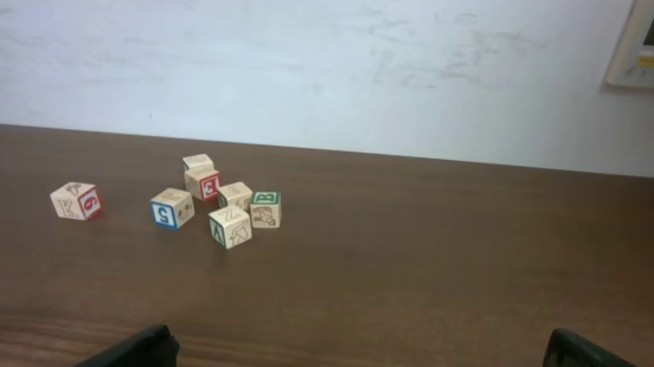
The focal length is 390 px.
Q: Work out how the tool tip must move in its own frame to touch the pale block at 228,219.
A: left: 13.1 cm, then down: 10.0 cm, then forward: 27.0 cm
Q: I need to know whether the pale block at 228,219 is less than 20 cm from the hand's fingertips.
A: no
